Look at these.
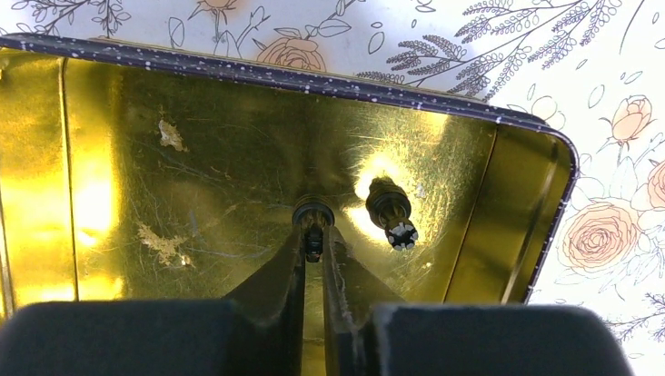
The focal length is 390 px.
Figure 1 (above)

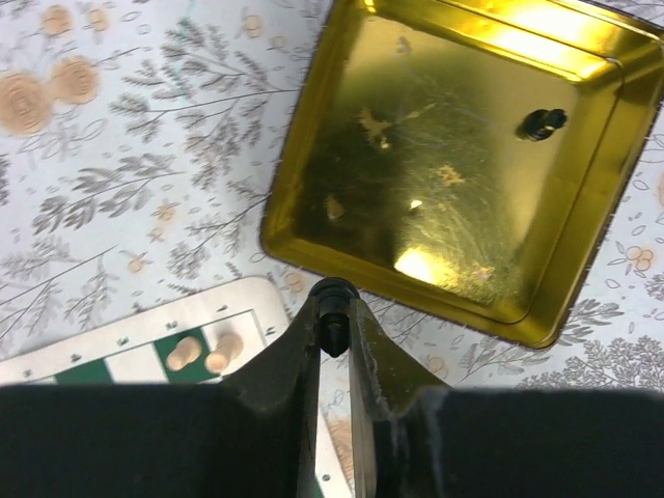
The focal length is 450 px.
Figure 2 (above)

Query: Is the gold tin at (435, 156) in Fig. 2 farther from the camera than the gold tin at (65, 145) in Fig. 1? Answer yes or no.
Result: Yes
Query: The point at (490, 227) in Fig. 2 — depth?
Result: 27.7 centimetres
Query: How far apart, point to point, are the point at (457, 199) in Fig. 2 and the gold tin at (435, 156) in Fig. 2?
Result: 3.0 centimetres
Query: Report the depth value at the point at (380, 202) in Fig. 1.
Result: 16.1 centimetres
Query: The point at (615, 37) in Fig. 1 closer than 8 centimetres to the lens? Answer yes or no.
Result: No
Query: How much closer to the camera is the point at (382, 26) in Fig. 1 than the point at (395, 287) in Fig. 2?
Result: 12.2 centimetres
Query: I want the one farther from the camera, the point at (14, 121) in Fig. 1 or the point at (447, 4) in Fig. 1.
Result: The point at (447, 4) in Fig. 1
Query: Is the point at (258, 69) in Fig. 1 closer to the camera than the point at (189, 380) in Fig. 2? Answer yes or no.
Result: Yes
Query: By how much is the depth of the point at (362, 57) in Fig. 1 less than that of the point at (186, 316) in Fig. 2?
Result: 15.0 centimetres
